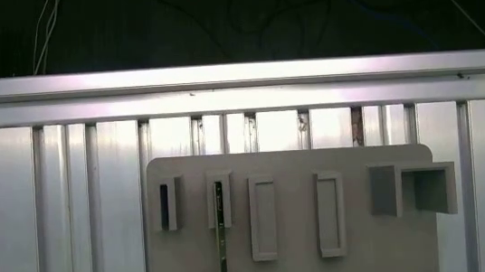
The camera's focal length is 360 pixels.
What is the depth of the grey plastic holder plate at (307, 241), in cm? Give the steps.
True span ≈ 21.1 cm
Edge pixels: (147, 268), (437, 254)
Span in the image = √((437 − 147)² + (268 − 254)²) = 290 px
Depth = focal length × true span / span in the image = 360 × 21.1 / 290 = 26.2 cm
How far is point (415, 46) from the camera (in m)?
1.096
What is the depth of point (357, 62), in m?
0.267
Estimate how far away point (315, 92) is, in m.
0.268
